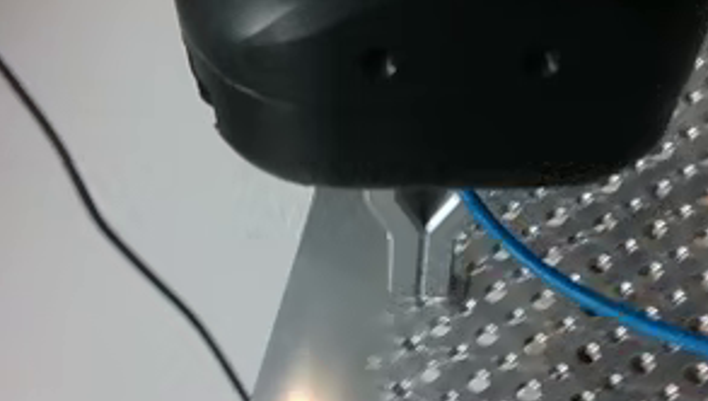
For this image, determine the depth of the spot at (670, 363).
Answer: 28.1cm, roughly.
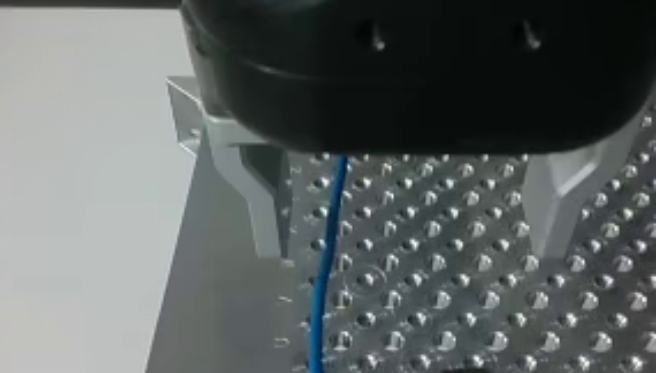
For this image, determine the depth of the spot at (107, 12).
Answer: 53.9cm, roughly.
